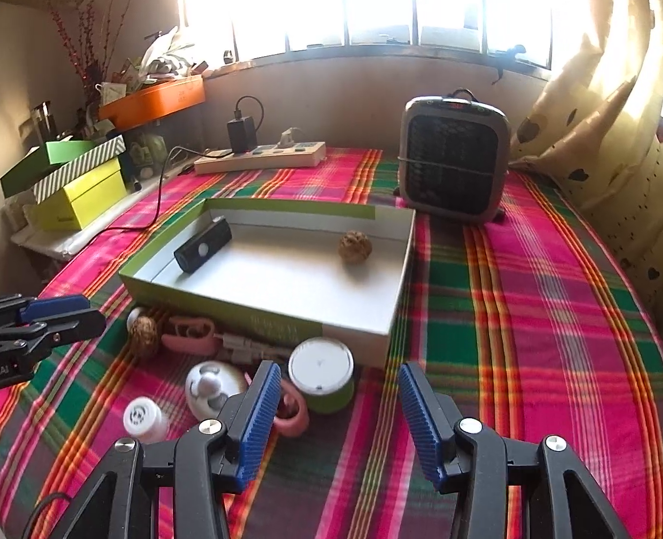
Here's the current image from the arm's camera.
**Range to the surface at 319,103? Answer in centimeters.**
58.1 centimetres.

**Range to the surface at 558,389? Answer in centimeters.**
14.6 centimetres.

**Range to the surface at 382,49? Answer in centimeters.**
47.6 centimetres.

